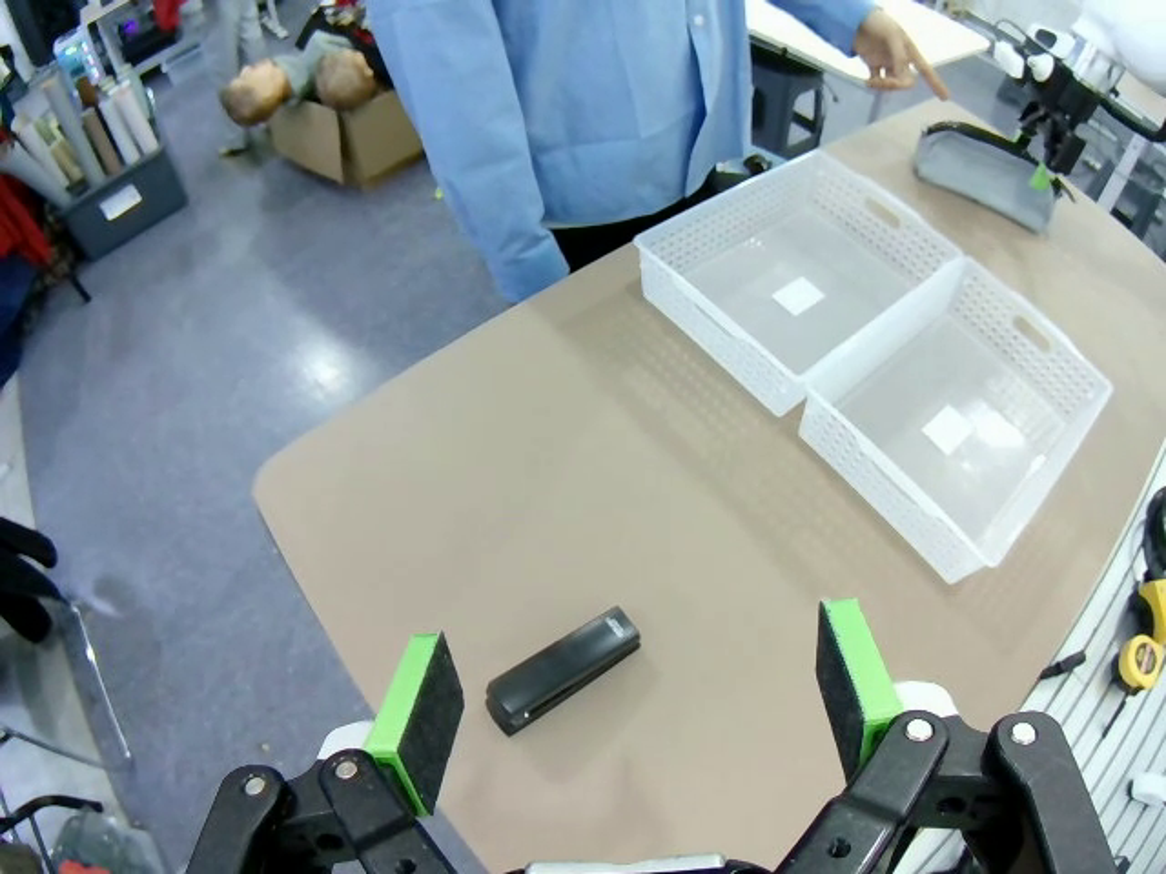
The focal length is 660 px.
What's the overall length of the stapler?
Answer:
Approximately 11.7 cm
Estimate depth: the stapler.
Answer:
Approximately 43.3 cm
